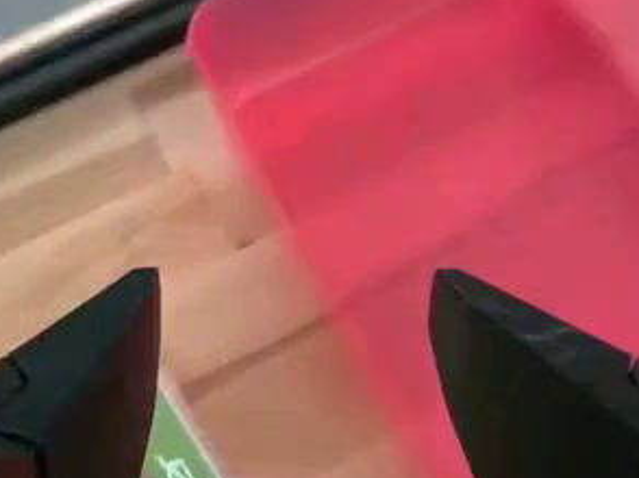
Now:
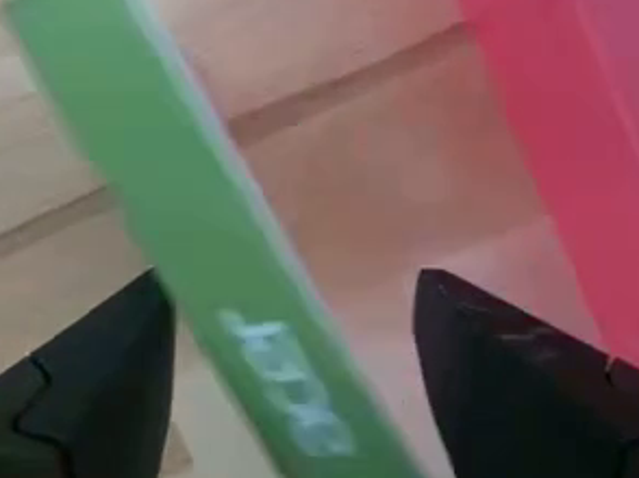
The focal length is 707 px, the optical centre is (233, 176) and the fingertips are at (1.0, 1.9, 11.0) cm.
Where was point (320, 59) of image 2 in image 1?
[240, 342]
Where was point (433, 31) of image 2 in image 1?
[304, 322]
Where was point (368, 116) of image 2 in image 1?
[269, 377]
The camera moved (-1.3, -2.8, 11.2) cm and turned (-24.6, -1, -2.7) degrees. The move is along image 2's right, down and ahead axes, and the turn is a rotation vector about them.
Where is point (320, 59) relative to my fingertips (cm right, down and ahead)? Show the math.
In image 1: (240, 342)
Lens distortion: small
Corrected for the turn = (240, 342) rotated by (24.6, 1, 2.7) degrees = (252, 34)
Disparity in x = 252 - 320 = -68 px
Pixels from centre = 252 - 233 = 19 px
Depth = (focal length · move right - pixels from centre · move ahead) / disparity = (707 · (-1.3) - 19 · 11.2) / (-68) = (-919.1 - 212.8) / (-68) = -1131.9 / (-68) = 16.6 cm
Right of the camera = (x - centre x) · depth / focal length = (320 - 233) · 16.6 / 707 = 2.0 cm
Down from the camera = (y - centre y) · depth / focal length = (59 - 176) · 16.6 / 707 = -2.7 cm
From the fingertips = (right, down, depth) - fingertips = (2.0, -2.7, 16.6) - (1.0, 1.9, 11.0) = (1.0, -4.6, 5.6) cm
Would closing now pinch that exact spot? no
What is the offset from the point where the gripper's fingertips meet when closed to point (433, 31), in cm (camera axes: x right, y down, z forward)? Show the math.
In image 1: (304, 322)
Lens distortion: small
Corrected for the turn = (304, 322) rotated by (24.6, 1, 2.7) degrees = (317, 17)
Disparity in x = 317 - 433 = -116 px
Pixels from centre = 317 - 233 = 84 px
Depth = (focal length · move right - pixels from centre · move ahead) / disparity = (707 · (-1.3) - 84 · 11.2) / (-116) = (-919.1 - 940.8) / (-116) = -1859.9 / (-116) = 16.0 cm
Right of the camera = (x - centre x) · depth / focal length = (433 - 233) · 16.0 / 707 = 4.5 cm
Down from the camera = (y - centre y) · depth / focal length = (31 - 176) · 16.0 / 707 = -3.3 cm
From the fingertips = (right, down, depth) - fingertips = (4.5, -3.3, 16.0) - (1.0, 1.9, 11.0) = (3.5, -5.2, 5.0) cm
Would closing now pinch that exact spot? no
